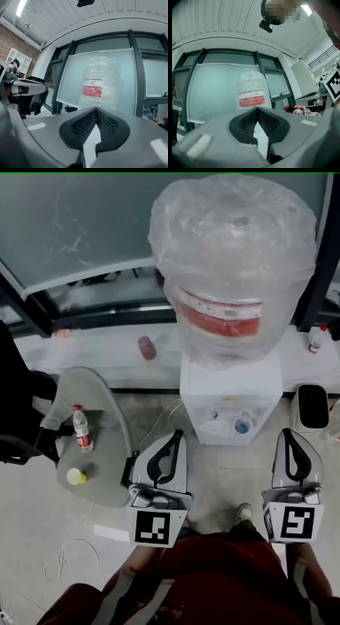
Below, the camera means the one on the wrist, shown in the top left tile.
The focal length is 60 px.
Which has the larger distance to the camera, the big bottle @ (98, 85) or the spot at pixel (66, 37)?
The spot at pixel (66, 37).

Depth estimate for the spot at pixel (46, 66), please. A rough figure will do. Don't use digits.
One hundred ninety-four centimetres.

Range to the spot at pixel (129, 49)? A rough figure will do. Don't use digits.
Seventy-seven centimetres.

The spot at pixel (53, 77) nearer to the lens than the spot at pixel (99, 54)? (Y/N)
N.

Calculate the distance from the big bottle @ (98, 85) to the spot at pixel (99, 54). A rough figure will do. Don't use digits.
One hundred six centimetres.

